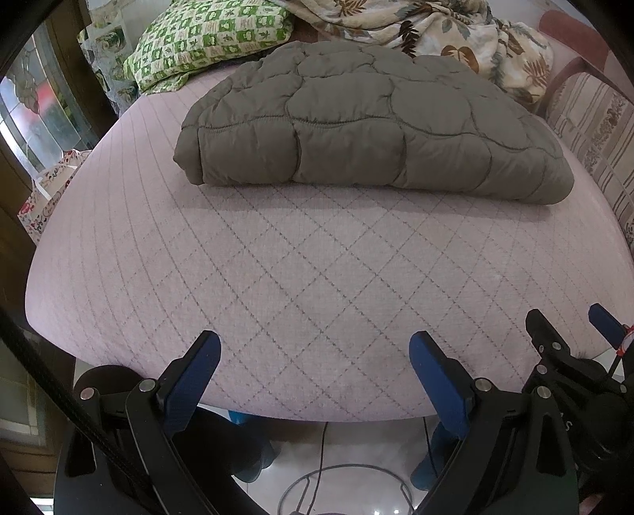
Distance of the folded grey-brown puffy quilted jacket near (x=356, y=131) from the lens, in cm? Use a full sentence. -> The folded grey-brown puffy quilted jacket near (x=356, y=131) sits 18.5 centimetres from the camera.
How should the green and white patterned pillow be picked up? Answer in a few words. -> Pinch a corner and lift
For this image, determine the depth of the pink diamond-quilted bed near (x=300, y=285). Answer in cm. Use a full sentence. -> The estimated depth of the pink diamond-quilted bed near (x=300, y=285) from the camera is 20.2 centimetres.
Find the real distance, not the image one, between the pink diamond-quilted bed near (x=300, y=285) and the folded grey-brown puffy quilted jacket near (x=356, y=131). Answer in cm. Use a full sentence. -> The pink diamond-quilted bed near (x=300, y=285) and the folded grey-brown puffy quilted jacket near (x=356, y=131) are 14.2 centimetres apart.
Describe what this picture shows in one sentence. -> Black gripper jaws with blue pads are held in front of a bed with a pale pink quilted cover, on which lie a folded grey-brown quilted item, a green and white patterned pillow and a leaf-print blanket.
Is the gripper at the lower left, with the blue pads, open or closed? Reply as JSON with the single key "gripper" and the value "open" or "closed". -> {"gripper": "open"}
